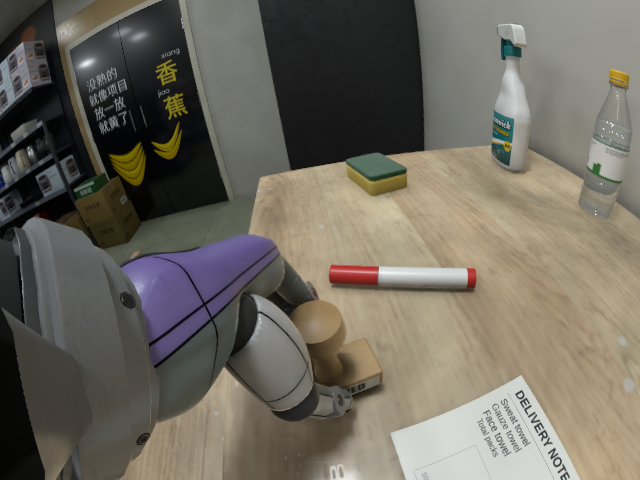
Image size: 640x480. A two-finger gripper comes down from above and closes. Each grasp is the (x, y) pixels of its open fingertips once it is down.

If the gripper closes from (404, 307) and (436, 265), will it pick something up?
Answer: Yes

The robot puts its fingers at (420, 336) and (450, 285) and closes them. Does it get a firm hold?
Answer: No

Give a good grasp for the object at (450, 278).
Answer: [[419, 306], [423, 264]]

